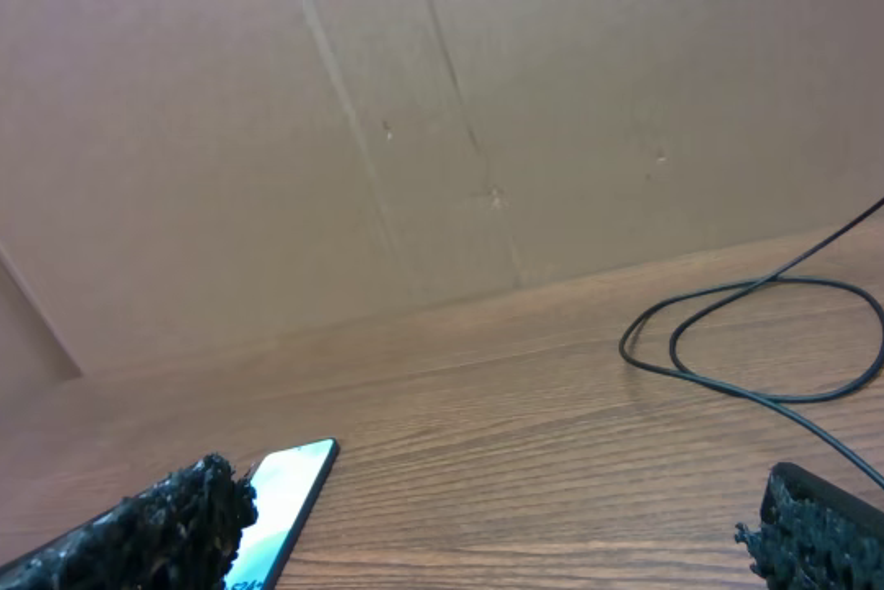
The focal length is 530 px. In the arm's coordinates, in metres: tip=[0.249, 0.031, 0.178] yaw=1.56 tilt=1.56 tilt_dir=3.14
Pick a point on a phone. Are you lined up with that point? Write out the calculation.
Phone: at (292, 472)
Going straight down, the gripper lands: below the image
Error right in the image ≈ -0.252 m
Error up in the image ≈ 0.266 m
Image right, in the arm's axes = (cos(yaw), sin(yaw)) = (cos(1.56), sin(1.56)) = (0.011, 1.000)
Image up, in the arm's axes = (-sin(yaw), cos(yaw)) = (-1.000, 0.011)
Move = error right × image right + error up × image up = -0.252 × (0.011, 1.000) + 0.266 × (-1.000, 0.011) = (-0.269, -0.249) m
New position = tip + move = (0.249, 0.031) + (-0.269, -0.249) = (-0.020, -0.218) m
Length of the move = √((-0.269)² + (-0.249)²) = 0.367 m
Lined up (within 0.02 m)? 0.367 ≥ 0.02, so no
